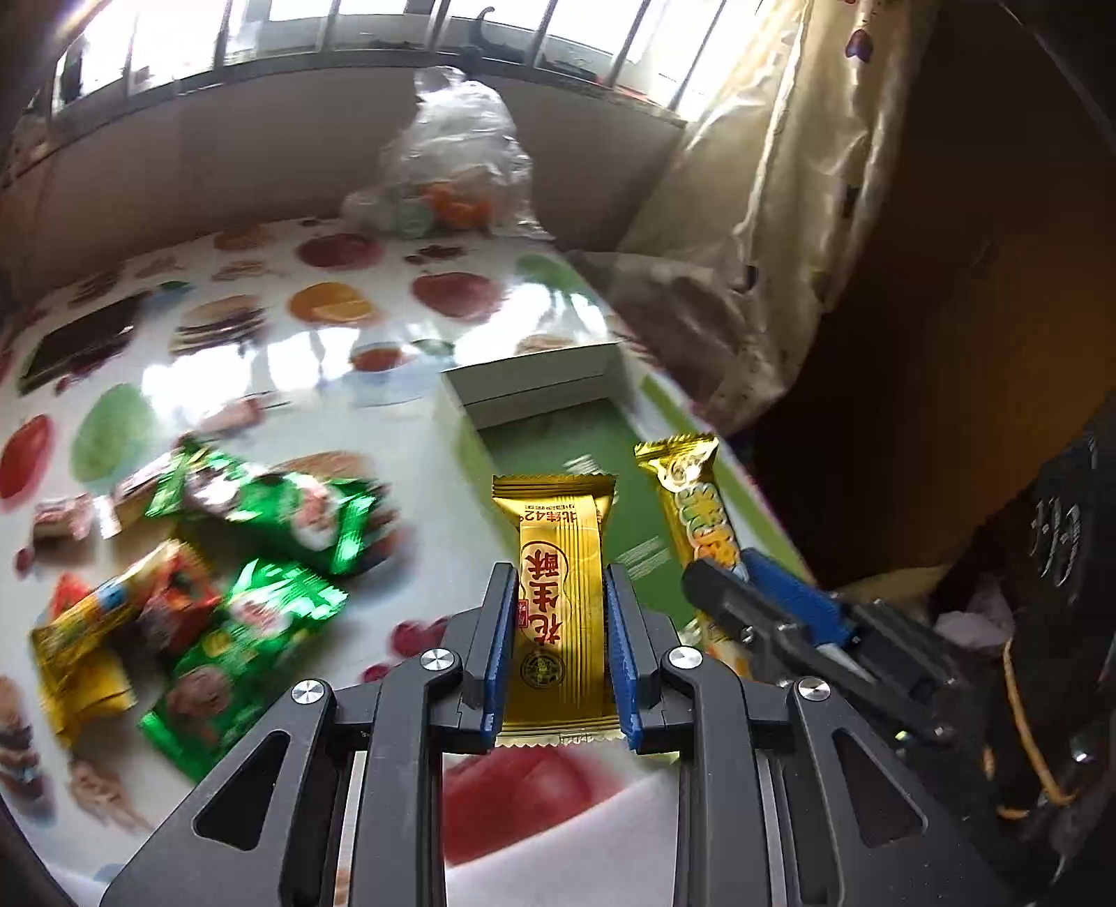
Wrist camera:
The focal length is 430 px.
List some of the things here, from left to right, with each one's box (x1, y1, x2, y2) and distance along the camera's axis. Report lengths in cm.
- green snack packet: [146, 435, 383, 576], 19.3 cm
- pink wrapped candy: [197, 392, 287, 435], 22.6 cm
- clear plastic bag: [342, 66, 550, 239], 35.1 cm
- yellow snack packet: [492, 474, 620, 745], 9.6 cm
- yellow snack packet: [635, 434, 751, 677], 16.0 cm

